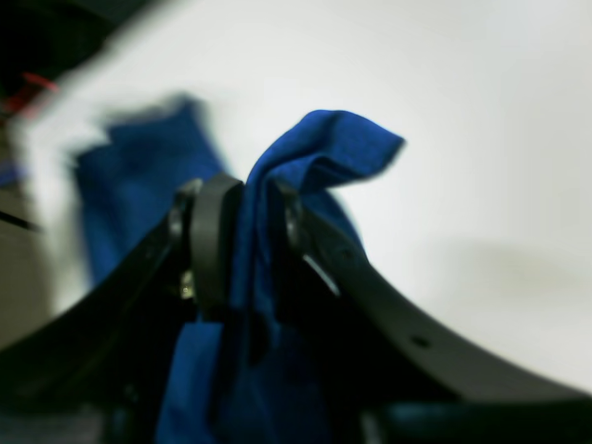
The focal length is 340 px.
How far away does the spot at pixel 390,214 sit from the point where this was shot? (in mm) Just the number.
205
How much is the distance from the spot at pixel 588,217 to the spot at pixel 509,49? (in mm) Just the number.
111
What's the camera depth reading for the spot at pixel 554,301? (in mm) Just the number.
173
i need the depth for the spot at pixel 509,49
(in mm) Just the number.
219
